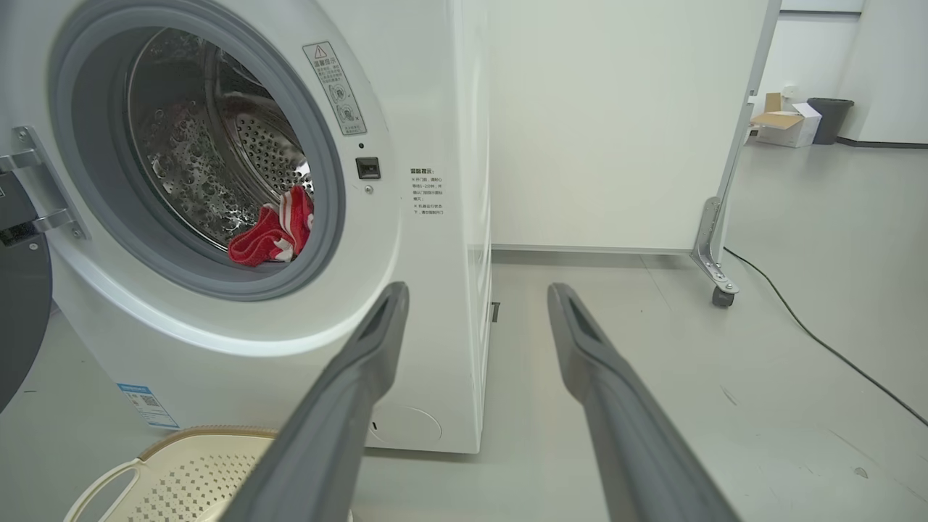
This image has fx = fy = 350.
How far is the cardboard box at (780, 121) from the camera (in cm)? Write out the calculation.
Actual span ≈ 36.5 cm
Edge pixels: (761, 114), (814, 134)
Span in the image = √((814 − 761)² + (134 − 114)²) = 57 px
Distance = focal length × actual span ÷ span in the image = 350 × 36.5 ÷ 57 = 224.1 cm
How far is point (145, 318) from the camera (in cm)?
44.6
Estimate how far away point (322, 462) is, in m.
0.060
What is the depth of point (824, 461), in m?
0.505
